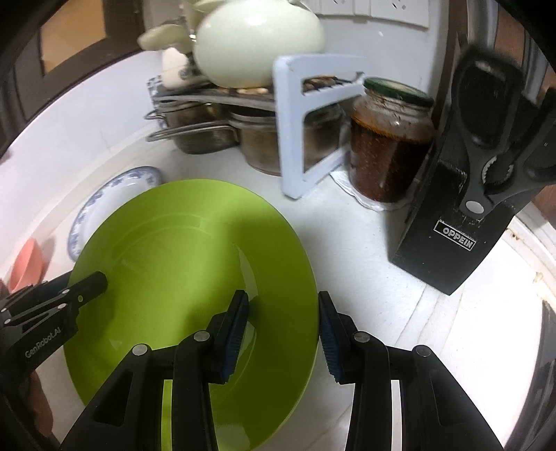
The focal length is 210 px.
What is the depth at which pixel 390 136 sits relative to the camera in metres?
0.177

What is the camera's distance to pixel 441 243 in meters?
0.147

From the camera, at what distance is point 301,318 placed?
0.106 metres

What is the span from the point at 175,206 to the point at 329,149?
0.695 ft

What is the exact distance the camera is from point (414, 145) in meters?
0.174

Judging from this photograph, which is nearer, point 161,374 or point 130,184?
point 161,374

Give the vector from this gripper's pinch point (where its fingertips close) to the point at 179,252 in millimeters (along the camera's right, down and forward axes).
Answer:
(-79, -26, 22)

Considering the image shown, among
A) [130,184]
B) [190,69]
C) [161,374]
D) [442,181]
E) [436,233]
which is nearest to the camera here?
[161,374]

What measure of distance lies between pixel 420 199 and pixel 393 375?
0.141 m

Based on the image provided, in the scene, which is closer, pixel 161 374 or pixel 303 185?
pixel 161 374

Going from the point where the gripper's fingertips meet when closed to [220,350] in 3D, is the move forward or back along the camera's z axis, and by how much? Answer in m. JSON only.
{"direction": "back", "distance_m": 0.059}

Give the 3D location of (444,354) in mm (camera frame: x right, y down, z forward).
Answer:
(154, 109, 136)

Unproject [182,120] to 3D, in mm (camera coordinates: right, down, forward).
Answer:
(-172, -206, 301)

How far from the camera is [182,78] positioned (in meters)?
0.243

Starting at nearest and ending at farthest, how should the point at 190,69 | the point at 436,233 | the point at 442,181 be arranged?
the point at 442,181 → the point at 436,233 → the point at 190,69

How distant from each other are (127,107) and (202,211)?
1.366 feet

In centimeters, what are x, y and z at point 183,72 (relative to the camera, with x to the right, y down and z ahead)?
(-15.4, -26.2, 23.4)

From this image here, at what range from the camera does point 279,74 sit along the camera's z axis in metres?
0.133

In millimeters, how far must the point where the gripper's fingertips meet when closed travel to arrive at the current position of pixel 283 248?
31

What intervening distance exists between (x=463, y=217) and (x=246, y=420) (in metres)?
0.198

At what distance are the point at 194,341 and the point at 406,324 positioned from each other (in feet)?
0.588

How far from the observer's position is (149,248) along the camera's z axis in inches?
6.11

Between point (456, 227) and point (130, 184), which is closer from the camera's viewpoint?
point (456, 227)

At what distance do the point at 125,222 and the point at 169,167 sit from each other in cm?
23.0

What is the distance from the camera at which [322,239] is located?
227mm

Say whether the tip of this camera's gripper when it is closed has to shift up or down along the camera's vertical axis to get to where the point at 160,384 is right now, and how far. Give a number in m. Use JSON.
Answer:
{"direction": "down", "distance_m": 0.020}

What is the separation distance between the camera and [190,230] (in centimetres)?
15.9
